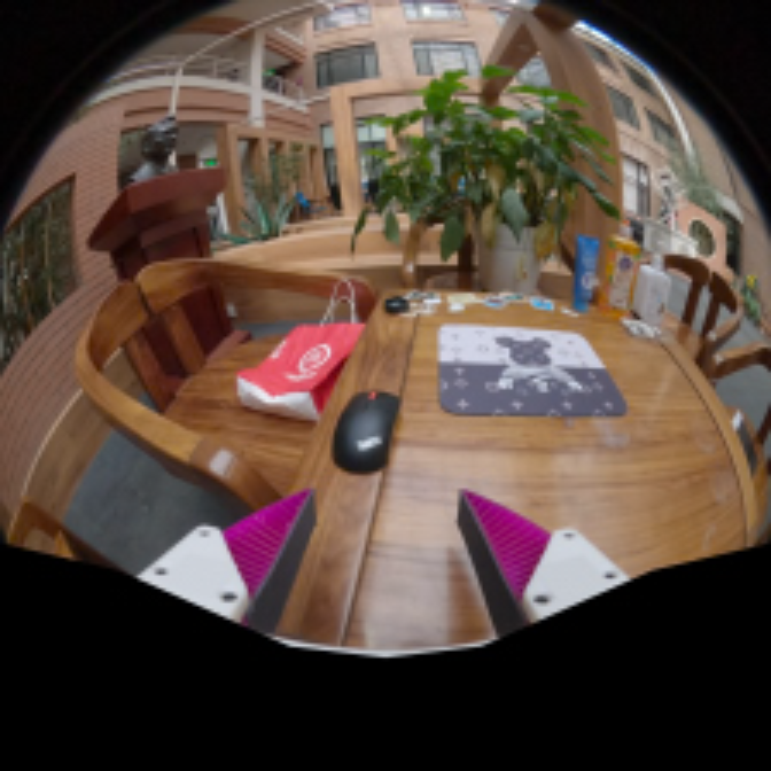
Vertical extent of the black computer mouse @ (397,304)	20 mm
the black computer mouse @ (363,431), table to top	27 mm
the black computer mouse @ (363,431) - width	46 mm
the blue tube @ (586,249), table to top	152 mm
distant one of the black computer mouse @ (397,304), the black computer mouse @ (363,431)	The black computer mouse @ (397,304)
